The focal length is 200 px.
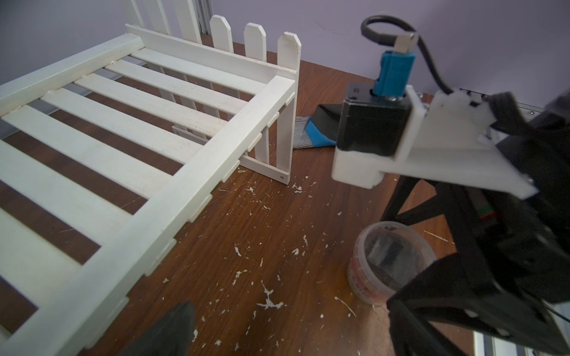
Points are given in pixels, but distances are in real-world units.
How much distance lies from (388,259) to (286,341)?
0.398ft

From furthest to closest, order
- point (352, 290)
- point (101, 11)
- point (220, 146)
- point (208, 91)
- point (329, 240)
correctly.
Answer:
1. point (101, 11)
2. point (329, 240)
3. point (352, 290)
4. point (208, 91)
5. point (220, 146)

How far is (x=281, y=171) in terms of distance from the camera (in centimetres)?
28.6

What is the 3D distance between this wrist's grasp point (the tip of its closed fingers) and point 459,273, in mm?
87

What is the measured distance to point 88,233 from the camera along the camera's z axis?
0.106 metres

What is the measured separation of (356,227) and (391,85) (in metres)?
0.193

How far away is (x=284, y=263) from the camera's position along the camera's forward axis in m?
0.233

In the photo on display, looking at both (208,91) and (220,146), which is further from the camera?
(208,91)

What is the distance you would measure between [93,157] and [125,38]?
0.545ft

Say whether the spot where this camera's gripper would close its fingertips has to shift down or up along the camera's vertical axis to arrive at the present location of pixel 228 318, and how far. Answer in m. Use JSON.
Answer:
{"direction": "down", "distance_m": 0.066}

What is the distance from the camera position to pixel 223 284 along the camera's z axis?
21.6cm

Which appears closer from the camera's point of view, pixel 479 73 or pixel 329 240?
pixel 329 240

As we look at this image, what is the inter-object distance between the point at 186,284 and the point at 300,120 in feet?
0.993

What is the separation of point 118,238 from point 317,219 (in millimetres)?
211

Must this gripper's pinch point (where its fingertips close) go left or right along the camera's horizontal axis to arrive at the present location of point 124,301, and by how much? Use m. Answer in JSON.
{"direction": "left", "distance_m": 0.074}

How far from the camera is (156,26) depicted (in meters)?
0.213

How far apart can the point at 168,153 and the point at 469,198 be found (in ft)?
0.624

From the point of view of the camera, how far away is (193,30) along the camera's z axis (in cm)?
19.8

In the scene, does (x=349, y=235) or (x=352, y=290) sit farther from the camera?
(x=349, y=235)

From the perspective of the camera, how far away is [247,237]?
0.247 metres

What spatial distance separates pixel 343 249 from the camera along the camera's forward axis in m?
0.246

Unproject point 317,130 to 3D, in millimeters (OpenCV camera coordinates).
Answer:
(56, -101, 346)

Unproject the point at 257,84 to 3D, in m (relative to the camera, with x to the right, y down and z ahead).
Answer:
(-0.028, -0.099, 0.195)

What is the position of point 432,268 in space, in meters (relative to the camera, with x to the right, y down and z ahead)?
(0.085, 0.041, 0.115)

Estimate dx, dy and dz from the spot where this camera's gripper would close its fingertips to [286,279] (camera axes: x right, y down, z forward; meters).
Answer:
(0.000, 0.039, 0.128)

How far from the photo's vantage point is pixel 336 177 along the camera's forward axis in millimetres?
120

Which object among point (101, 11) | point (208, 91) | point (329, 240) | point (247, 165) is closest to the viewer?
point (208, 91)
